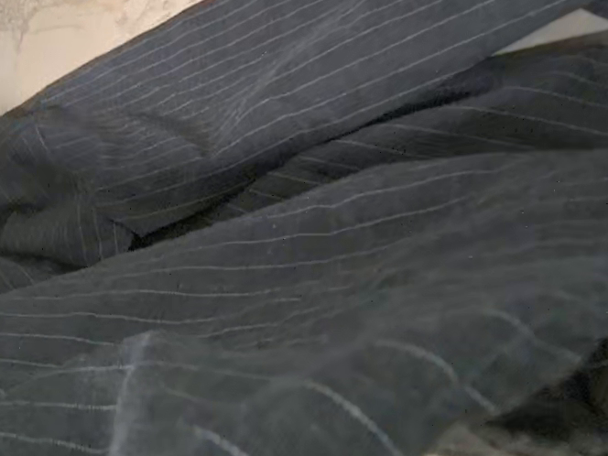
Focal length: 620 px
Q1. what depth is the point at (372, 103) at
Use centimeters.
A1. Estimated at 32.8 centimeters.

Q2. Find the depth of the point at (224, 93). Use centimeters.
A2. I'd say 37.8 centimeters.

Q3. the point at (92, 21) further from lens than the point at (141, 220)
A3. yep

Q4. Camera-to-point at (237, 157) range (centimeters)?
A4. It's 35.0 centimeters away.

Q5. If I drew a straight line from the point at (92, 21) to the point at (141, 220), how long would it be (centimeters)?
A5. Just about 22.6 centimeters.

